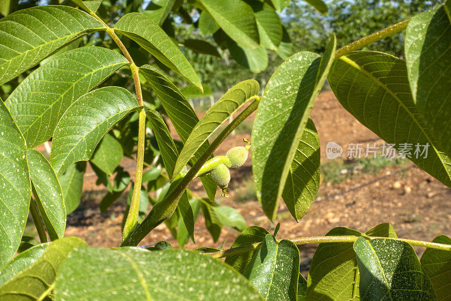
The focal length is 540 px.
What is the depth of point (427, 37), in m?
0.314
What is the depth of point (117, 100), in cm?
43.1
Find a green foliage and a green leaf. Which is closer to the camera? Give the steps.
Green foliage: pixel (286, 123), depth ~ 30.8 cm
Green leaf: pixel (147, 276), depth ~ 26.5 cm
Compare the depths: 26.5 < 30.8
Answer: green leaf
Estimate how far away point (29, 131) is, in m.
0.405
